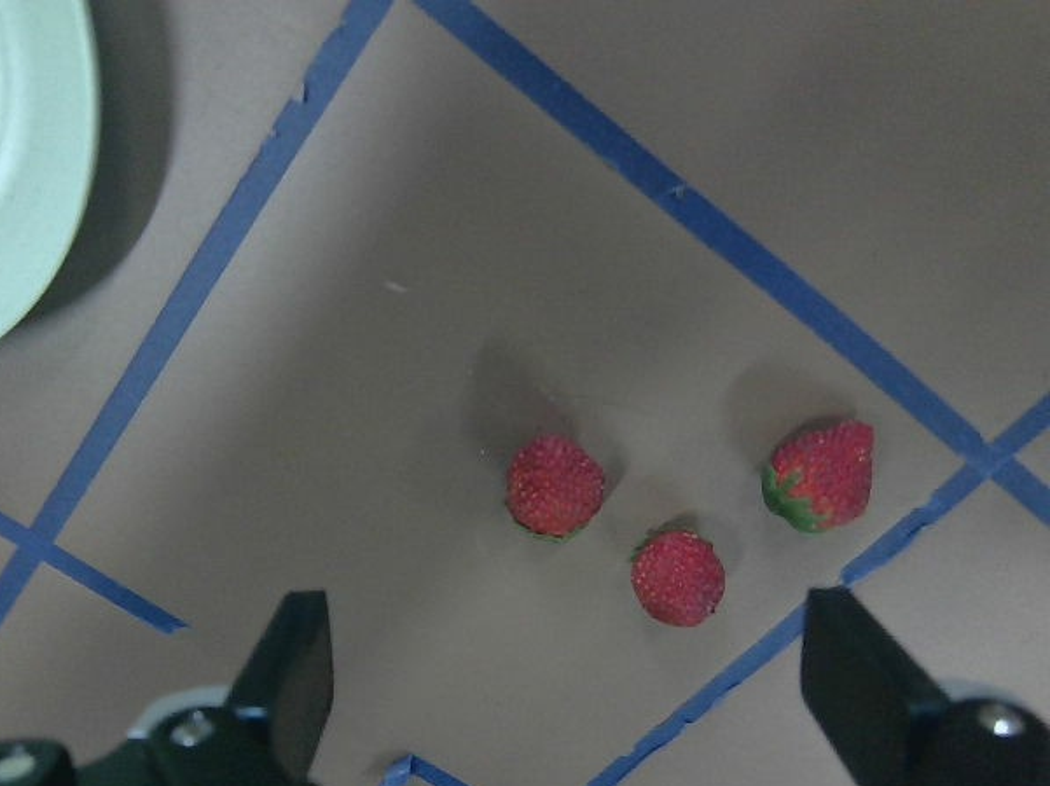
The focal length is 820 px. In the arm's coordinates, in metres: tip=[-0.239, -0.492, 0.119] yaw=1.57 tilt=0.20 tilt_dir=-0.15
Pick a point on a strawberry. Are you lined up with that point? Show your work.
Strawberry: at (818, 472)
Spot straight below the gripper: (556, 396)
Error right in the image ~ 0.079 m
Error up in the image ~ -0.016 m
Image right, in the arm's axes = (cos(yaw), sin(yaw)) = (cos(1.57), sin(1.57)) = (0.001, 1.000)
Image up, in the arm's axes = (-sin(yaw), cos(yaw)) = (-1.000, 0.001)
Move = error right * image right + error up * image up = 0.079 * (0.001, 1.000) + (-0.016) * (-1.000, 0.001) = (0.016, 0.079) m
New position = tip + move = (-0.239, -0.492) + (0.016, 0.079) = (-0.223, -0.413) m
Length of the move = sqrt(0.016**2 + 0.079**2) = 0.081 m
Lined up (within 0.02 m)? 0.081 >= 0.02, so no
